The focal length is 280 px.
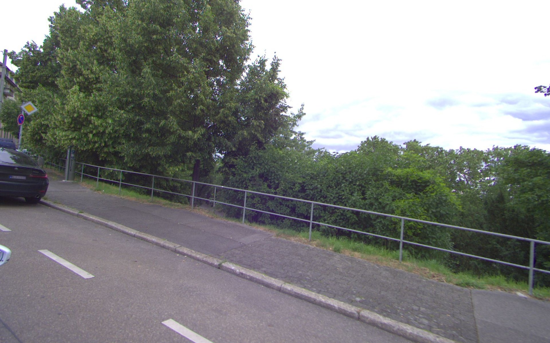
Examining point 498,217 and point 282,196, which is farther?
point 498,217

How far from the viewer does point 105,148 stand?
44.0 ft

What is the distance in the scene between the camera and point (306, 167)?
912 centimetres

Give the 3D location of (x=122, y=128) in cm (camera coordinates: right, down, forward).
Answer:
(-448, -142, 824)

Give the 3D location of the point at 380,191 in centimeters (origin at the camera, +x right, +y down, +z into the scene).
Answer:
(303, 33, 819)

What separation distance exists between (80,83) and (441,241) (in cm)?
1658

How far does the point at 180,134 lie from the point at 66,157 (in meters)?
12.4

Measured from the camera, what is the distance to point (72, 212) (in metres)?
7.41

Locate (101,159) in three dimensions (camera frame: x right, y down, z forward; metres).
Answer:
(-8.52, -0.91, 13.77)

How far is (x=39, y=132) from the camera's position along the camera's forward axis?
15.3 meters

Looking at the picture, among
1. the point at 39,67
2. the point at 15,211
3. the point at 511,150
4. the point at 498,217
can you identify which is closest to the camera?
the point at 15,211

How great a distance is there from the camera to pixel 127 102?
834 centimetres

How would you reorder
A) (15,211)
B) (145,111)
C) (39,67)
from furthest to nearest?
(39,67), (145,111), (15,211)

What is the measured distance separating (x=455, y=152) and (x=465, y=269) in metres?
36.5

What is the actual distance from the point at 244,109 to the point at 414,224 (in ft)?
21.4

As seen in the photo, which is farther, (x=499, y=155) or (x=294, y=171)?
(x=499, y=155)

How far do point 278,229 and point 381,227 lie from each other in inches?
120

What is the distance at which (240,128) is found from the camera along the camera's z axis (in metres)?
9.92

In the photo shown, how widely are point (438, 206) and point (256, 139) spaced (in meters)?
5.68

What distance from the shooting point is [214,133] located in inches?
379

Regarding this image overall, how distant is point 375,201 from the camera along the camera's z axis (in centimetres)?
792

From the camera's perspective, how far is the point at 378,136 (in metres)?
51.1

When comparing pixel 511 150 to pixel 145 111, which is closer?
pixel 145 111
